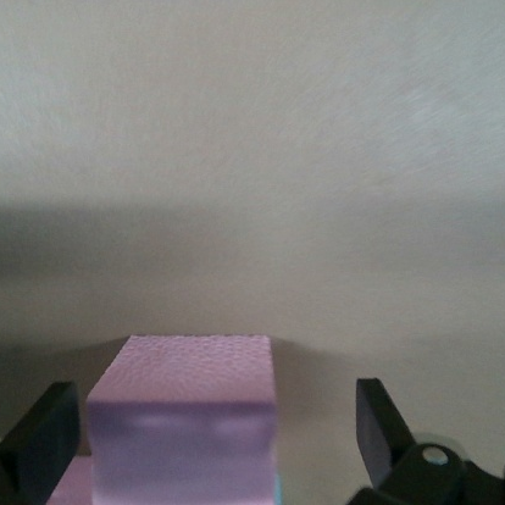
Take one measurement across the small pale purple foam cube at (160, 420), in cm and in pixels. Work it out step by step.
True size: about 5.7 cm
Opposite edges: (88, 420), (276, 420)
Size in pixels = 276 - 88 = 188 px
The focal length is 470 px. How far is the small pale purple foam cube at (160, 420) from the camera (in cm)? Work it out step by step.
Distance = focal length * true size / size in pixels = 470 * 5.7 / 188 = 14.2 cm
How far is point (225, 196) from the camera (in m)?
0.198
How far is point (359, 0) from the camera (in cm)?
19.2
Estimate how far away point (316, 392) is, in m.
0.207
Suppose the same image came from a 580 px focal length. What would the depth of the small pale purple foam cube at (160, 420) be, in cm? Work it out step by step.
Distance = focal length * true size / size in pixels = 580 * 5.7 / 188 = 17.6 cm
